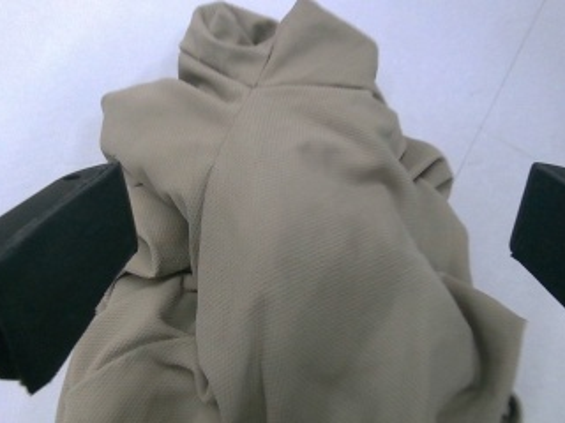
[INFO] point (256, 298) depth: 0.104 m
[INFO] depth of point (166, 272): 0.145 m
[INFO] sensor-to-point (161, 268) distance: 0.143 m
[INFO] point (504, 55) camera distance: 0.237 m
